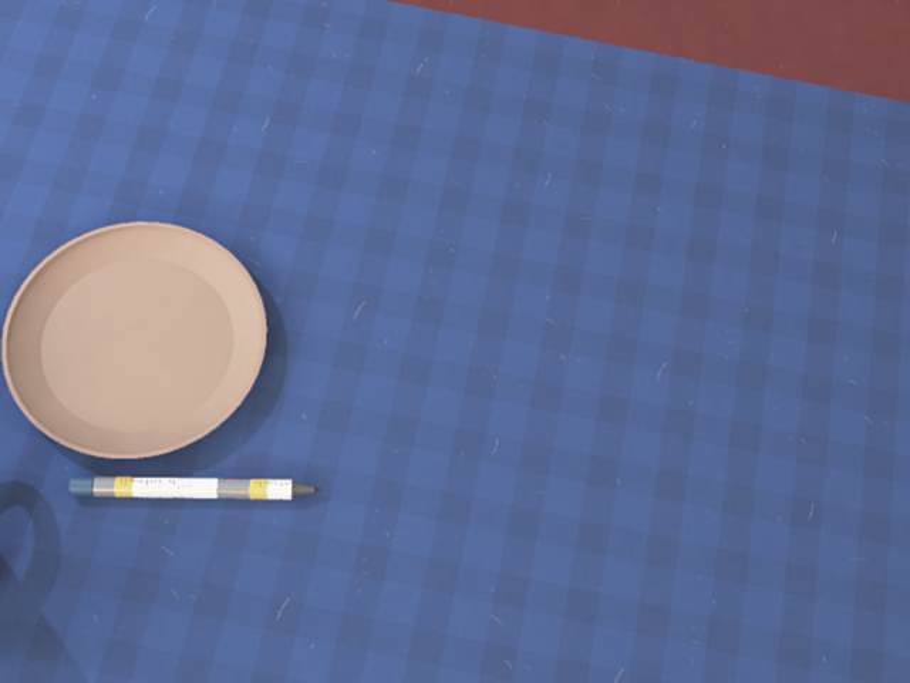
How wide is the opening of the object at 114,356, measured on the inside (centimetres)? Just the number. 13
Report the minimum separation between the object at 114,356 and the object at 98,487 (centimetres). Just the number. 1
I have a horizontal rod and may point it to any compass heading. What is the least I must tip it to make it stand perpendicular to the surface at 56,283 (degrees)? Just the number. 66
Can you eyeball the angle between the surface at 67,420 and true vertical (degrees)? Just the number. 68
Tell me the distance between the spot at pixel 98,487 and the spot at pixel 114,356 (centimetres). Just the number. 7
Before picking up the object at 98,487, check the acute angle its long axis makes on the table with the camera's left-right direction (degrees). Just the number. 0
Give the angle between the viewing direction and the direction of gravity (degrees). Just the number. 25
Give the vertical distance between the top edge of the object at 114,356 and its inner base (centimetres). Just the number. 1
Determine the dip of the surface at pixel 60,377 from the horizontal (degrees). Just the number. 0
